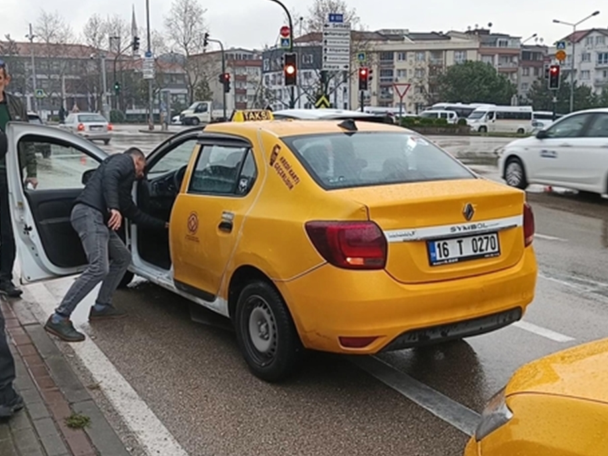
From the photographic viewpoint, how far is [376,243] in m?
4.11

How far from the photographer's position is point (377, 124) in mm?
5675

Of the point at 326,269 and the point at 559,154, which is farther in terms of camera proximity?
the point at 559,154

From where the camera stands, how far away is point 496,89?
8114 cm

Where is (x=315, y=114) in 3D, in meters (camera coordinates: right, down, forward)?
(0.13, -1.33, 8.86)

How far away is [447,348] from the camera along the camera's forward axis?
5.41 meters

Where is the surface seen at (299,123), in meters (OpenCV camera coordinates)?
(-0.03, -0.74, 5.37)

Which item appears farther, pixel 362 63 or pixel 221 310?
pixel 362 63

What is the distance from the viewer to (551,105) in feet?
259

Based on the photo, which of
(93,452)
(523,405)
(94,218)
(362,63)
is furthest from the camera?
(362,63)

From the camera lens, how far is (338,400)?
4503mm

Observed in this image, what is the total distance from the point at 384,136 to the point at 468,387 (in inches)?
70.1

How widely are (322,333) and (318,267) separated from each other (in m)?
0.38

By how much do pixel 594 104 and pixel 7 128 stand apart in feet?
250

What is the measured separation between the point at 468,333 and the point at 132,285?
385 centimetres

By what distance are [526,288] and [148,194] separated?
320 centimetres

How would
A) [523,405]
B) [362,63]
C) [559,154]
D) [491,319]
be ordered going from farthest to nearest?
[362,63], [559,154], [491,319], [523,405]

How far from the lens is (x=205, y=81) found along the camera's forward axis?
76001mm

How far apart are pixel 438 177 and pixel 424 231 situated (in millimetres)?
728

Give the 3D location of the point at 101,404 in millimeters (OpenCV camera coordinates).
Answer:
(-1190, 1040, 4375)

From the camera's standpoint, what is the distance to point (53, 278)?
6074mm

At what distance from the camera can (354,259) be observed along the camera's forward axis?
410 cm

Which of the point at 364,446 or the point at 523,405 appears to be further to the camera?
the point at 364,446
